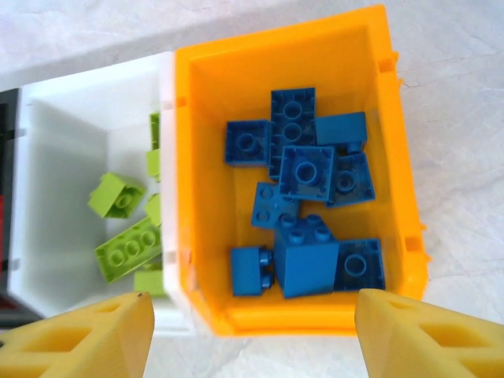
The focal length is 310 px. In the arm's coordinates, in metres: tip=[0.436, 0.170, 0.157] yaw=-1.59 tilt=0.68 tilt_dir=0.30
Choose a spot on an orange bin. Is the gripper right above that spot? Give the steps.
Orange bin: at (197, 157)
Spot straight below the gripper: (291, 277)
Error right in the image ≈ -0.048 m
Error up in the image ≈ 0.069 m
Image right, in the arm's axes = (cos(yaw), sin(yaw)) = (cos(-1.59), sin(-1.59)) = (-0.019, -1.000)
Image up, in the arm's axes = (-sin(yaw), cos(yaw)) = (1.000, -0.019)
Move = error right × image right + error up × image up = -0.048 × (-0.019, -1.000) + 0.069 × (1.000, -0.019) = (0.070, 0.047) m
New position = tip + move = (0.436, 0.170) + (0.070, 0.047) = (0.506, 0.217) m
Distance to move = √(0.070² + 0.047²) = 0.084 m
Lined up (within 0.02 m)? 0.084 ≥ 0.02, so no
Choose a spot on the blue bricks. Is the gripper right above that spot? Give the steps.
Blue bricks: at (307, 173)
Spot straight below the gripper: (291, 277)
Error right in the image ≈ 0.012 m
Error up in the image ≈ 0.062 m
Image right, in the arm's axes = (cos(yaw), sin(yaw)) = (cos(-1.59), sin(-1.59)) = (-0.019, -1.000)
Image up, in the arm's axes = (-sin(yaw), cos(yaw)) = (1.000, -0.019)
Move = error right × image right + error up × image up = 0.012 × (-0.019, -1.000) + 0.062 × (1.000, -0.019) = (0.062, -0.013) m
New position = tip + move = (0.436, 0.170) + (0.062, -0.013) = (0.498, 0.157) m
Distance to move = √(0.062² + (-0.013)²) = 0.063 m
Lined up (within 0.02 m)? 0.063 ≥ 0.02, so no
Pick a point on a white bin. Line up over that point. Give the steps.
White bin: at (55, 157)
Spot straight below the gripper: (291, 277)
Error right in the image ≈ -0.170 m
Error up in the image ≈ 0.083 m
Image right, in the arm's axes = (cos(yaw), sin(yaw)) = (cos(-1.59), sin(-1.59)) = (-0.019, -1.000)
Image up, in the arm's axes = (-sin(yaw), cos(yaw)) = (1.000, -0.019)
Move = error right × image right + error up × image up = -0.170 × (-0.019, -1.000) + 0.083 × (1.000, -0.019) = (0.086, 0.168) m
New position = tip + move = (0.436, 0.170) + (0.086, 0.168) = (0.522, 0.338) m
Distance to move = √(0.086² + 0.168²) = 0.189 m
Lined up already (within 0.02 m)? 0.189 ≥ 0.02, so no
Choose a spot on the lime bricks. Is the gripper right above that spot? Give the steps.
Lime bricks: at (126, 248)
Spot straight below the gripper: (291, 277)
Error right in the image ≈ -0.135 m
Error up in the image ≈ 0.017 m
Image right, in the arm's axes = (cos(yaw), sin(yaw)) = (cos(-1.59), sin(-1.59)) = (-0.019, -1.000)
Image up, in the arm's axes = (-sin(yaw), cos(yaw)) = (1.000, -0.019)
Move = error right × image right + error up × image up = -0.135 × (-0.019, -1.000) + 0.017 × (1.000, -0.019) = (0.020, 0.135) m
New position = tip + move = (0.436, 0.170) + (0.020, 0.135) = (0.456, 0.305) m
Distance to move = √(0.020² + 0.135²) = 0.136 m
Lined up (within 0.02 m)? 0.136 ≥ 0.02, so no
